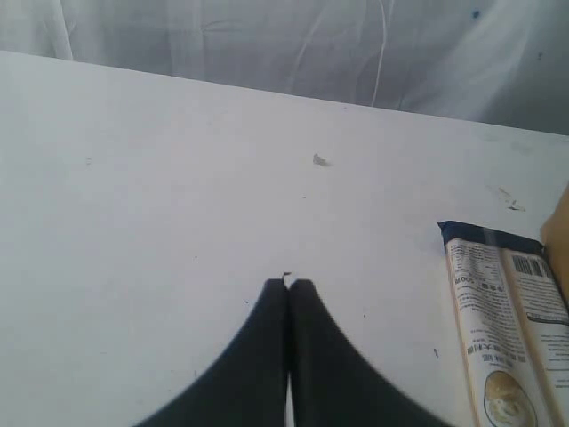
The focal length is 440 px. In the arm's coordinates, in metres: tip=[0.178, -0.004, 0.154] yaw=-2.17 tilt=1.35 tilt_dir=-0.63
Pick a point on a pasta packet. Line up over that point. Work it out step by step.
Pasta packet: pixel (507, 330)
Spot straight below the gripper: below the picture
Offset right in the picture ≈ 0.183 m
Offset up in the picture ≈ 0.130 m
Picture right, in the arm's axes = (cos(yaw), sin(yaw)) = (cos(-2.17), sin(-2.17)) = (-0.564, -0.826)
Picture up, in the arm's axes = (-sin(yaw), cos(yaw)) = (0.826, -0.564)
Move = offset right × picture right + offset up × picture up = 0.183 × (-0.564, -0.826) + 0.130 × (0.826, -0.564) = (0.004, -0.224) m
New position = tip + move = (0.178, -0.004) + (0.004, -0.224) = (0.182, -0.228) m
Distance to move = √(0.004² + (-0.224)²) = 0.224 m
Already lined up (within 0.02 m)? 0.224 ≥ 0.02, so no
